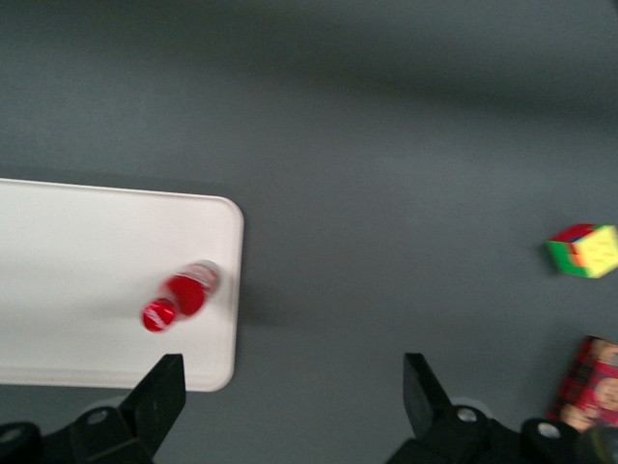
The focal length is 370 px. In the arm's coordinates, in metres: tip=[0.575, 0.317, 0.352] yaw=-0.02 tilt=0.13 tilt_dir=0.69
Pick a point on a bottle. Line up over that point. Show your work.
Bottle: at (185, 292)
Going straight down, the gripper lands at: (283, 259)
Gap right in the picture ≈ -0.101 m
Gap up in the picture ≈ -0.015 m
Picture right, in the arm's axes = (cos(yaw), sin(yaw)) = (cos(-0.02), sin(-0.02)) = (1.000, -0.020)
Picture up, in the arm's axes = (-sin(yaw), cos(yaw)) = (0.020, 1.000)
Move = gap right × picture right + gap up × picture up = -0.101 × (1.000, -0.020) + (-0.015) × (0.020, 1.000) = (-0.101, -0.013) m
Goal = tip + move = (0.575, 0.317) + (-0.101, -0.013) = (0.474, 0.304) m
Distance to move = √((-0.101)² + (-0.013)²) = 0.102 m
Lined up before the move (within 0.02 m)? 0.102 ≥ 0.02, so no
